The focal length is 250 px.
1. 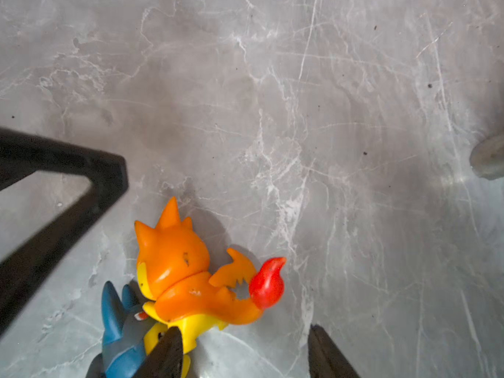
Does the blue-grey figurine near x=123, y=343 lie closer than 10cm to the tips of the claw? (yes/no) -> Yes.
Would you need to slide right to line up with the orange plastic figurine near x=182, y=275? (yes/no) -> No.
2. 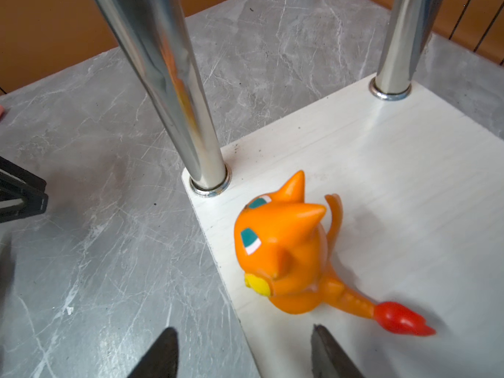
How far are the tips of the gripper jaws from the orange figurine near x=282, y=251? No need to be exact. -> Right now, the orange figurine near x=282, y=251 is 4cm from the gripper tips.
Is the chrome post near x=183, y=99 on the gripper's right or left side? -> In this image, the chrome post near x=183, y=99 sits on the gripper's left.
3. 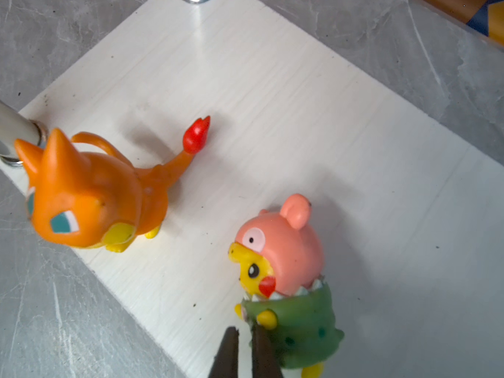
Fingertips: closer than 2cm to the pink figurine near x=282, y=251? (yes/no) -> No.
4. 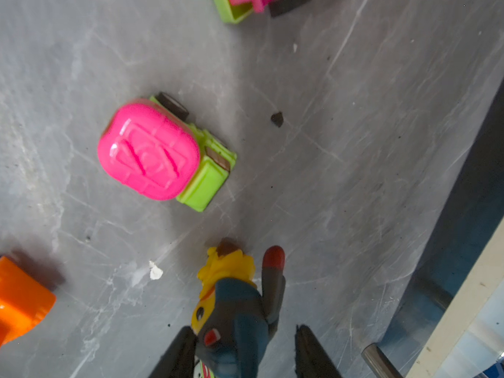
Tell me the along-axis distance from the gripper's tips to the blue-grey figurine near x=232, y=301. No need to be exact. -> Projected onto the approach axis, the distance from the fingertips to the blue-grey figurine near x=232, y=301 comes to 2cm.
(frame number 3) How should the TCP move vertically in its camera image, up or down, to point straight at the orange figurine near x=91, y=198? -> Judging by the wrist camera, the tool tip reaches alignment with the orange figurine near x=91, y=198 by moving up.
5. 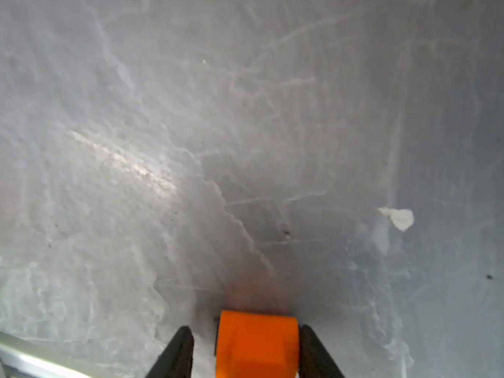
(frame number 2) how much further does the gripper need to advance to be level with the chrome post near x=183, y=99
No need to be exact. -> Projected onto the approach axis, the distance from the fingertips to the chrome post near x=183, y=99 comes to 7cm.
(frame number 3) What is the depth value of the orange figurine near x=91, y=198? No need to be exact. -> From the lens, the orange figurine near x=91, y=198 is about 8cm away.
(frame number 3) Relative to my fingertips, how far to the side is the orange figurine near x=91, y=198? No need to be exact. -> The sideways correction needed to align the end effector with the orange figurine near x=91, y=198 is 5cm left.
